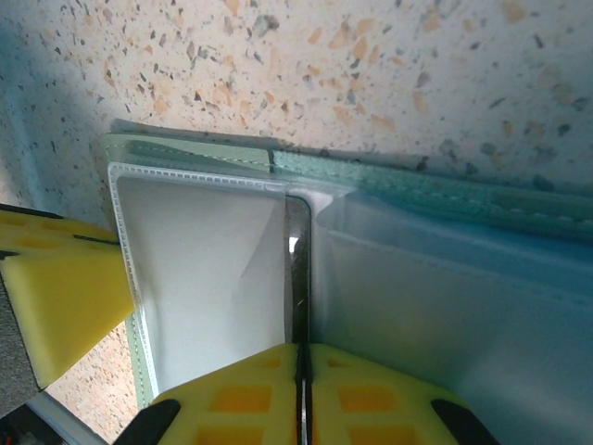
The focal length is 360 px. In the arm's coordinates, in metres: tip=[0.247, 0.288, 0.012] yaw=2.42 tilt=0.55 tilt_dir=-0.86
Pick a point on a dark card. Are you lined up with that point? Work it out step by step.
Dark card: at (298, 269)
Where the gripper would land: (310, 351)
Gap right in the picture ≈ 0.000 m
Gap up in the picture ≈ 0.026 m
Picture right, in the arm's axes = (cos(yaw), sin(yaw)) = (cos(2.42), sin(2.42)) = (-0.751, 0.661)
Picture up, in the arm's axes = (-sin(yaw), cos(yaw)) = (-0.661, -0.751)
Move = gap right × picture right + gap up × picture up = 0.000 × (-0.751, 0.661) + 0.026 × (-0.661, -0.751) = (-0.017, -0.020) m
Goal = tip + move = (0.247, 0.288) + (-0.017, -0.020) = (0.230, 0.268) m
Distance to move = √((-0.017)² + (-0.020)²) = 0.026 m
Lined up (within 0.02 m)? 0.026 ≥ 0.02, so no
